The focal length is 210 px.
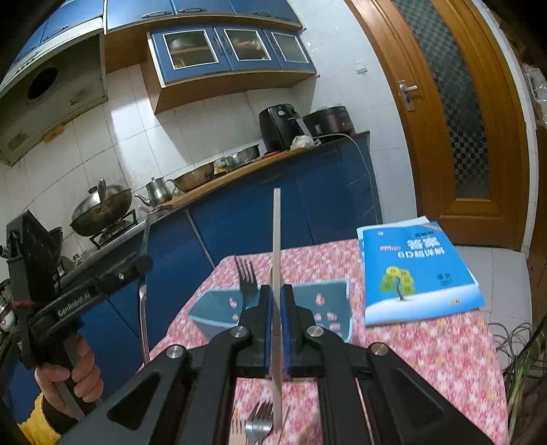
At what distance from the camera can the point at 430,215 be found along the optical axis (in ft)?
3.442

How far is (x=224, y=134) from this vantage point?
1161 mm

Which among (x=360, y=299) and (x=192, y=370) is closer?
(x=192, y=370)

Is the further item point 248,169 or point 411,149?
point 411,149

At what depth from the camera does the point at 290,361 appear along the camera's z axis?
68 mm

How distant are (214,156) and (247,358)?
125.2cm

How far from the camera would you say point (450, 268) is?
10.27 inches

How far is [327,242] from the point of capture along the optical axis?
1.067m

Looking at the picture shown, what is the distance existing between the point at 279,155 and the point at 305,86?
1005mm

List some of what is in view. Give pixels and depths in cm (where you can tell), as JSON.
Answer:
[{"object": "flat steel utensil handle", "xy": [276, 246]}, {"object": "dark fork", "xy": [247, 277], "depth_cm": 24.7}, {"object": "blue booklet", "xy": [417, 274], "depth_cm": 28.5}, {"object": "wooden door", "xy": [461, 120]}, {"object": "silver fork", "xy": [260, 424]}, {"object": "clear blue organizer box", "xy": [222, 308]}]

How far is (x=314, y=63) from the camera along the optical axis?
44.65 inches

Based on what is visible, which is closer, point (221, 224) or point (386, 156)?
point (221, 224)

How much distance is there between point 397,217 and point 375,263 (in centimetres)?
126.1

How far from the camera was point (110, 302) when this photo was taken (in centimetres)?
49.4

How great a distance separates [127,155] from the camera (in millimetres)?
844

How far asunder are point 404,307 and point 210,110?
1346 mm

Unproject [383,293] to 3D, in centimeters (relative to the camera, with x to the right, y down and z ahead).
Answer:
(16.4, 8.3, 27.8)

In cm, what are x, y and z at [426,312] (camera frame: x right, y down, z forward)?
(20.7, 10.1, 21.6)
